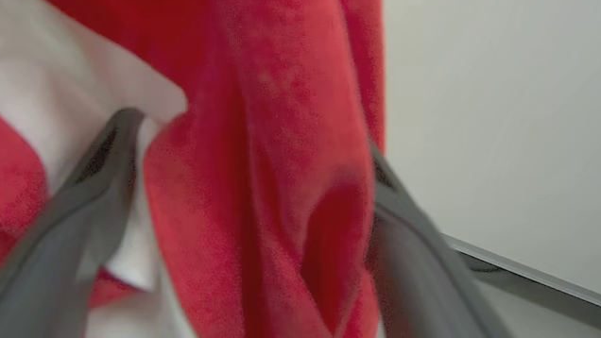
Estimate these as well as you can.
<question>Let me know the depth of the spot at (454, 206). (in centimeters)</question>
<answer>around 72.7cm</answer>
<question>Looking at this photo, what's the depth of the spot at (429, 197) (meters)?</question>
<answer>around 0.733m</answer>
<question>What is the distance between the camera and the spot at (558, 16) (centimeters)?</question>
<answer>around 53.7cm</answer>
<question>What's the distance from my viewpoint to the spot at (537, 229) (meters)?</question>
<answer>around 0.695m</answer>
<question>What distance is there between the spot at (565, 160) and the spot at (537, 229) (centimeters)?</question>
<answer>around 11.6cm</answer>
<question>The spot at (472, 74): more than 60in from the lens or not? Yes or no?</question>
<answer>no</answer>
